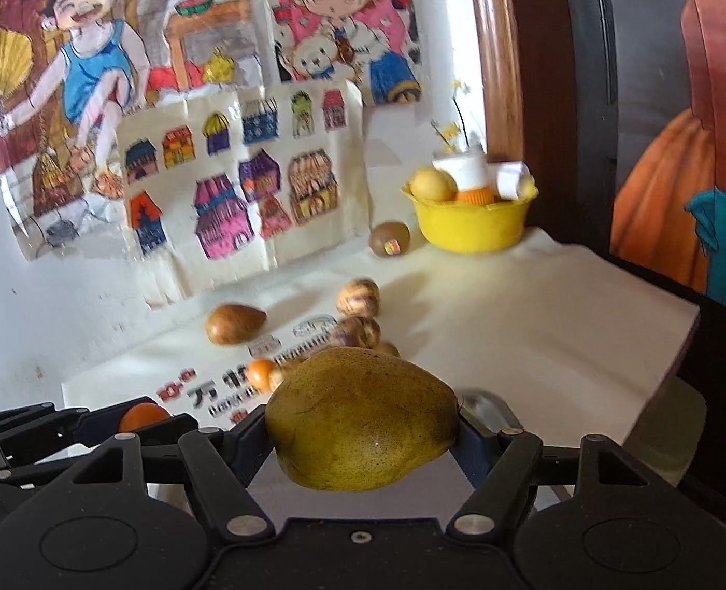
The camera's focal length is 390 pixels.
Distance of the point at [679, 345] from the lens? 34.3 cm
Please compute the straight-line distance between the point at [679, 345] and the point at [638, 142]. 44.5 cm
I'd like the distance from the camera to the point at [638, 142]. 56.5 cm
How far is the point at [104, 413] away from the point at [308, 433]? 14.3 cm
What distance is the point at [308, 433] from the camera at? 10.9 cm
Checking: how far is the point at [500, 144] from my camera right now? 61.1 cm
